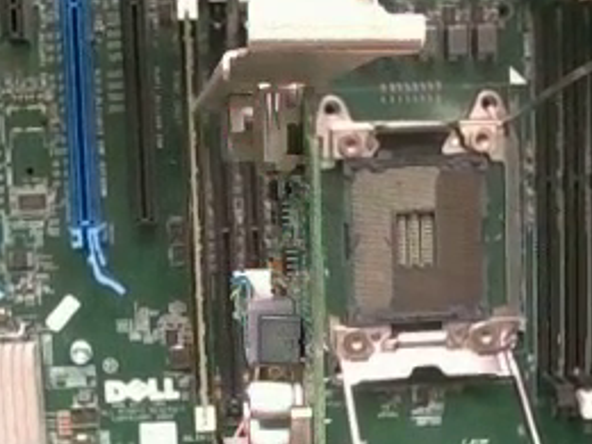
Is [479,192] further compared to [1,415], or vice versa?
[479,192]

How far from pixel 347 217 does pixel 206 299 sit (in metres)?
0.058

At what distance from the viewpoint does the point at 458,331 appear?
326mm

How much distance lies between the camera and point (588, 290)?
1.092 ft

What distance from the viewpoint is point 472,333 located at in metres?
0.325

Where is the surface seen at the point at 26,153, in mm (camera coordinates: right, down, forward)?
(-95, -24, 308)

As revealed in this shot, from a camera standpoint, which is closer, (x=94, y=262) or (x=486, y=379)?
(x=94, y=262)

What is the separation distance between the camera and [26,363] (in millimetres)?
306

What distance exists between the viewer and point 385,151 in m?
0.320

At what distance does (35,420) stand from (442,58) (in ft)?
0.628

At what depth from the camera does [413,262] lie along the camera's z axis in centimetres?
32.5

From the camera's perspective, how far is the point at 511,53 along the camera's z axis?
1.067 feet

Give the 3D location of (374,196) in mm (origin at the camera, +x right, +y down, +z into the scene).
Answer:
(27, -9, 321)

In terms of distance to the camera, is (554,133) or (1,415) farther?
(554,133)

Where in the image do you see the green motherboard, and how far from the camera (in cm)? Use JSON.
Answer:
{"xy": [64, 333], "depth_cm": 31.4}

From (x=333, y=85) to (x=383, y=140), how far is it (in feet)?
0.086

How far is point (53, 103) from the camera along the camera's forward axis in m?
0.308

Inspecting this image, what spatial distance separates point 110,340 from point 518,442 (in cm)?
15.4
